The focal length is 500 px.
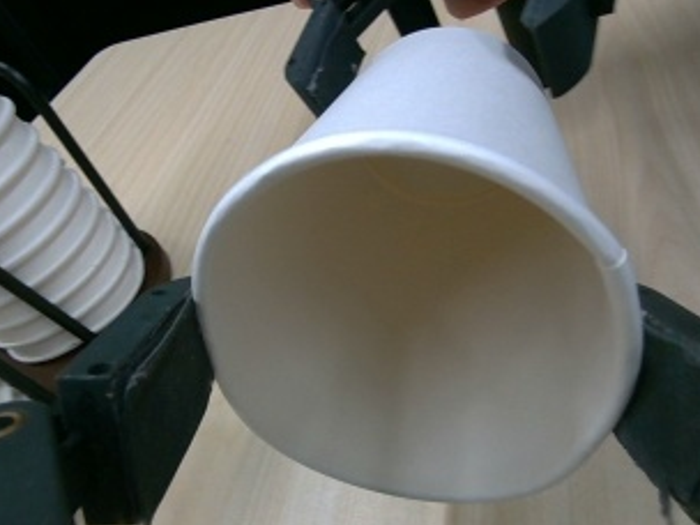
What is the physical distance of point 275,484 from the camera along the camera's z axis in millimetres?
193

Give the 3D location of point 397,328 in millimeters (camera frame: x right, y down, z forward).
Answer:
(10, 14, 104)

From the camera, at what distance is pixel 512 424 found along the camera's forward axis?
0.284ft

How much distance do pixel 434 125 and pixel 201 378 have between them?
56mm

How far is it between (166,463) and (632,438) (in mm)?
70

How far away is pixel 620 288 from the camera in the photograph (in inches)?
2.48

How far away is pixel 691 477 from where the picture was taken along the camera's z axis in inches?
2.48

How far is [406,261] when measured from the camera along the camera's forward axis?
0.108m

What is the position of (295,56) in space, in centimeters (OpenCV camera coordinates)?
(-1.8, -6.7, 16.3)

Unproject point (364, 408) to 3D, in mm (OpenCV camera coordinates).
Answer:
(3, 28, 96)

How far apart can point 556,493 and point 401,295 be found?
10.7 cm

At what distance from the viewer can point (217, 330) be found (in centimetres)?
8.4

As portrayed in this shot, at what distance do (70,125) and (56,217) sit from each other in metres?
0.300

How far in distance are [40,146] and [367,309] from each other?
20.1 cm

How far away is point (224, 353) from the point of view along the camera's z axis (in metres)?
0.086

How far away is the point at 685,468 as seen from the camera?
0.064m

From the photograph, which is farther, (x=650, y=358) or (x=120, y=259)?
(x=120, y=259)

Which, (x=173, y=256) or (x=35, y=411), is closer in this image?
(x=35, y=411)

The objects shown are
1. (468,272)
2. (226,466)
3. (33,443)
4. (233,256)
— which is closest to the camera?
(33,443)

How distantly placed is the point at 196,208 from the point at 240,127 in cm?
8.6

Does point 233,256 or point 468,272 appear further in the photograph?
point 468,272

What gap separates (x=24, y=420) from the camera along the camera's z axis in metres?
0.062

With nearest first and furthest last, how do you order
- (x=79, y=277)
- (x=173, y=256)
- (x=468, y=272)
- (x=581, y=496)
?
1. (x=468, y=272)
2. (x=581, y=496)
3. (x=79, y=277)
4. (x=173, y=256)
